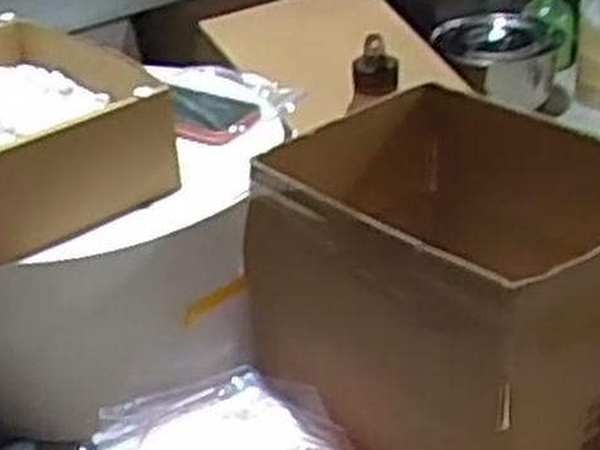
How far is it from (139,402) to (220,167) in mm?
239

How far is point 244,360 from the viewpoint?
0.96 metres

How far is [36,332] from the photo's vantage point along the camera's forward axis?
885 millimetres

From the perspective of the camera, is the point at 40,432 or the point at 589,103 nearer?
the point at 40,432

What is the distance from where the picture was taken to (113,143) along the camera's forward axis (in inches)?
35.21

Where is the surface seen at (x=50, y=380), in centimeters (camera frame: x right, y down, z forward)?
(-22.9, 14.3, 91.6)

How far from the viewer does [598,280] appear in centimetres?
73.2

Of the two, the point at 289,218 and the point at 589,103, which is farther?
the point at 589,103

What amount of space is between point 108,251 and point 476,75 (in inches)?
30.23

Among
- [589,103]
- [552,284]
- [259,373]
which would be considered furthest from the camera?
[589,103]

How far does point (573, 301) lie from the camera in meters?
0.72

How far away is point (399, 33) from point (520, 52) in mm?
181

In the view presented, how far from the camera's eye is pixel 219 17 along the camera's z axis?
4.372ft

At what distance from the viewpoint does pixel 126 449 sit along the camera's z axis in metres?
0.89

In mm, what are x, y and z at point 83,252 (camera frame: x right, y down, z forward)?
(-186, 23, 862)

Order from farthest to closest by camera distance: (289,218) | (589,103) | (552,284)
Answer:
(589,103), (289,218), (552,284)

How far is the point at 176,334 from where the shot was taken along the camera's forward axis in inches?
36.43

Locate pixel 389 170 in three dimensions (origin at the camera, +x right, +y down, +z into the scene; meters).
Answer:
(0.087, -0.053, 1.003)

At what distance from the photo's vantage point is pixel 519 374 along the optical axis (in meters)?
0.72

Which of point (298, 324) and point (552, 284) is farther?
point (298, 324)

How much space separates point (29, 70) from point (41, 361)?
310mm

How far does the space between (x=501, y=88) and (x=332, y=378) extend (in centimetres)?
70.7
